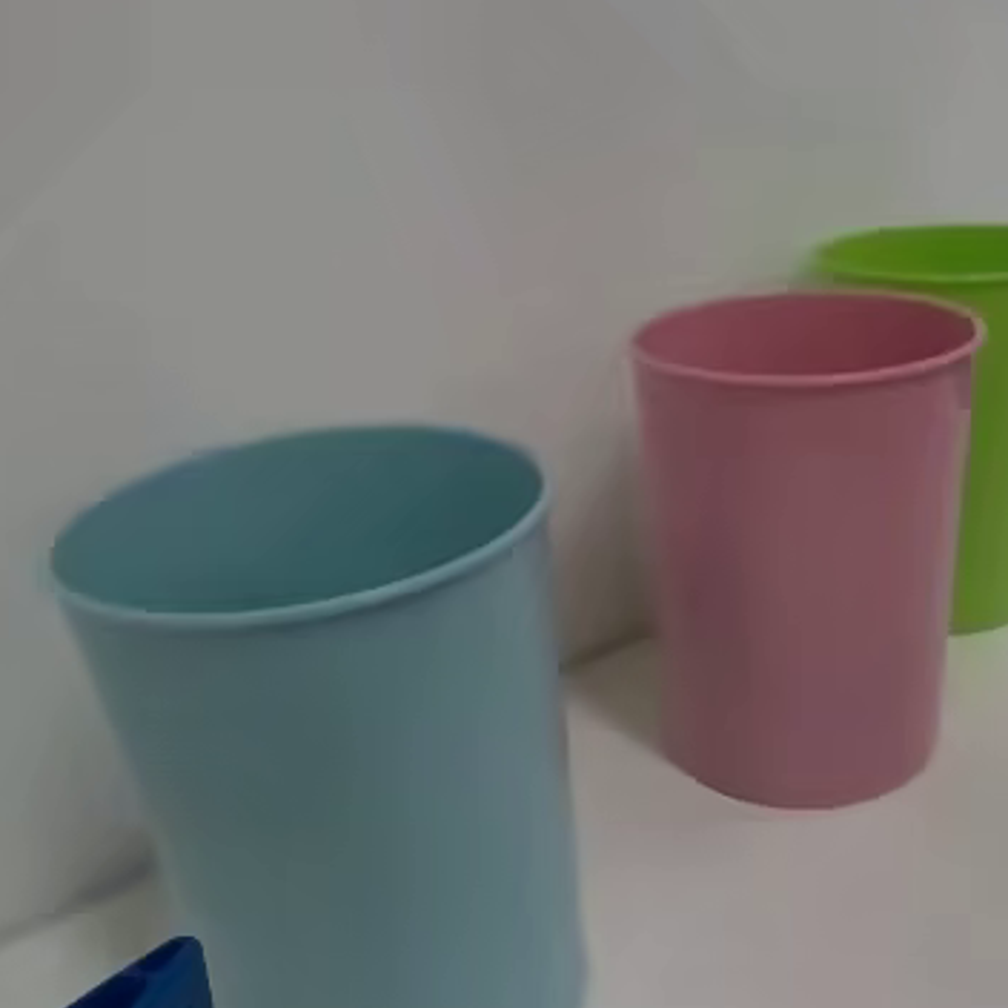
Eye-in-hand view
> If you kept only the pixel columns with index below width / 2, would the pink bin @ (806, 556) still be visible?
no
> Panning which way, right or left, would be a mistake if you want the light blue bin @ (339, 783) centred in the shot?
right
